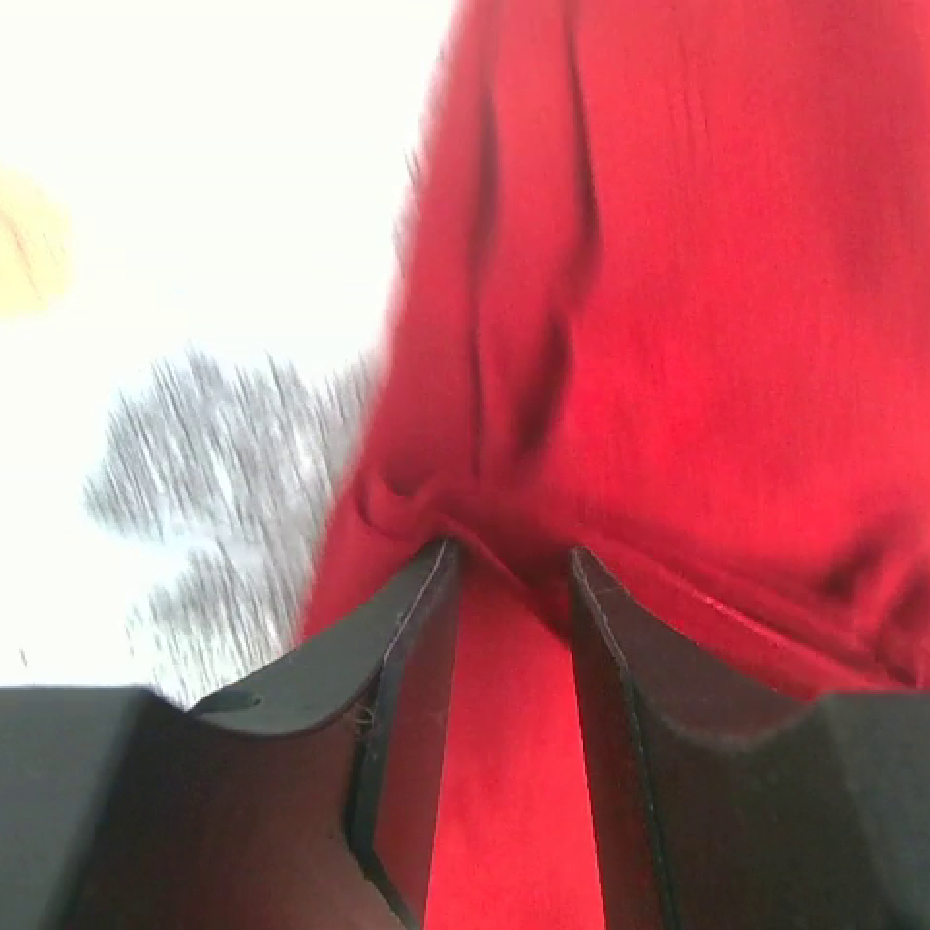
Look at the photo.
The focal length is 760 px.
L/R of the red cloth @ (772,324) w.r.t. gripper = right
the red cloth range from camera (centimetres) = 15.2
